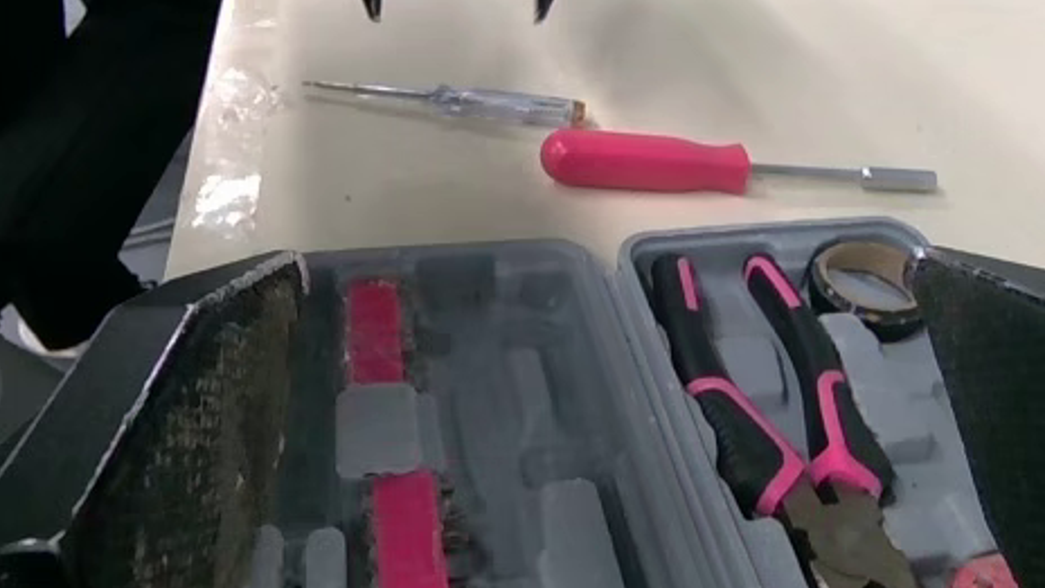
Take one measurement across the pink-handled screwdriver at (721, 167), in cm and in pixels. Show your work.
Actual span ≈ 16.9 cm
Edge pixels: (541, 154), (936, 183)
Span in the image = √((936 - 541)² + (183 - 154)²) = 396 px
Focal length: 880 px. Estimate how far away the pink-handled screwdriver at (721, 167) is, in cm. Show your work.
Depth = focal length · actual span / span in the image = 880 · 16.9 / 396 = 37.6 cm
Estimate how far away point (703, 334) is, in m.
0.28
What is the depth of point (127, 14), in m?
0.89
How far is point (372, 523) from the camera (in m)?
0.22
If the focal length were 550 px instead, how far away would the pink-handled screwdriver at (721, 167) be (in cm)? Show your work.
Depth = focal length · actual span / span in the image = 550 · 16.9 / 396 = 23.5 cm
